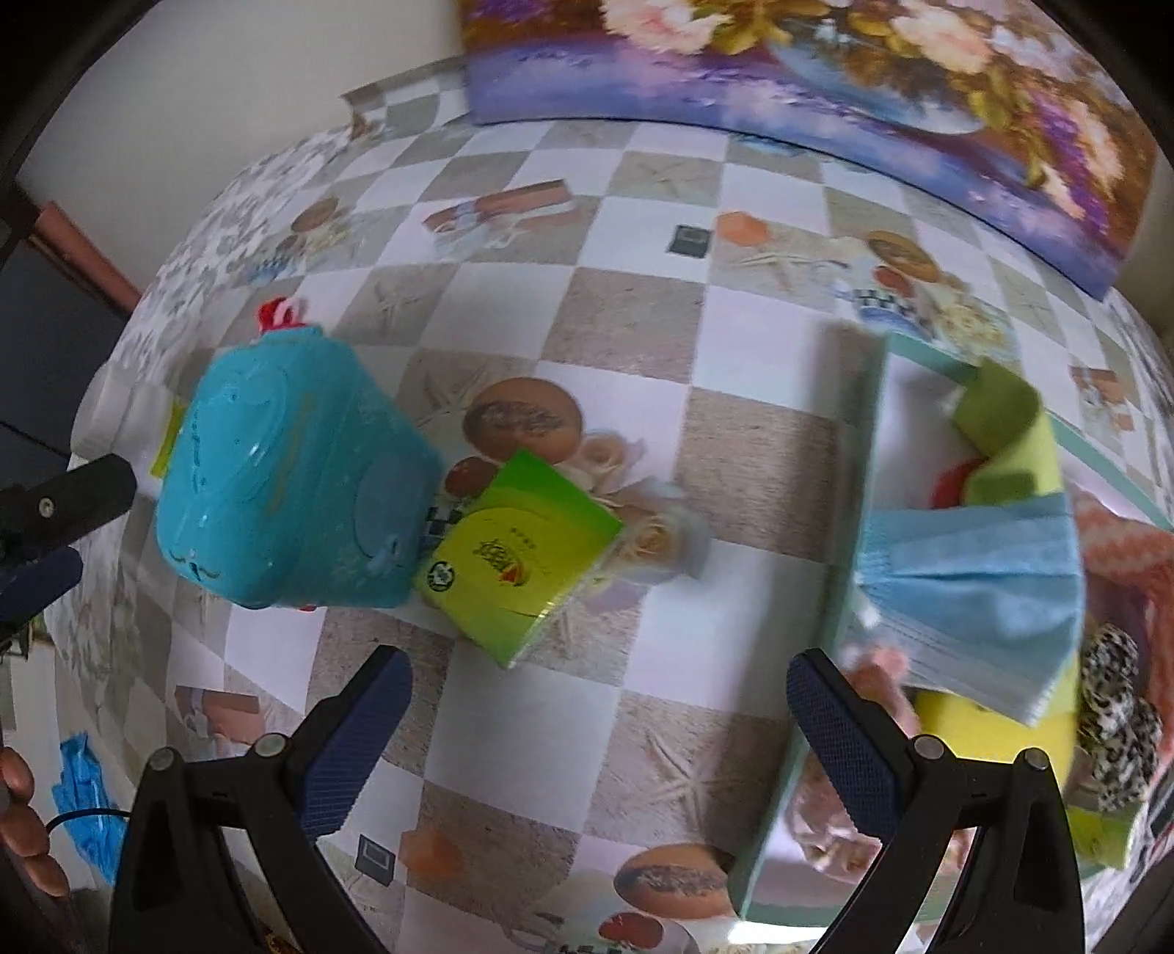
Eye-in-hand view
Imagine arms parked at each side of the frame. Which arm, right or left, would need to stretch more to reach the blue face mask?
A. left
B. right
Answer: A. left
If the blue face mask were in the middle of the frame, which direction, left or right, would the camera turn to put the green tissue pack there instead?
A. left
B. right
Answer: A. left
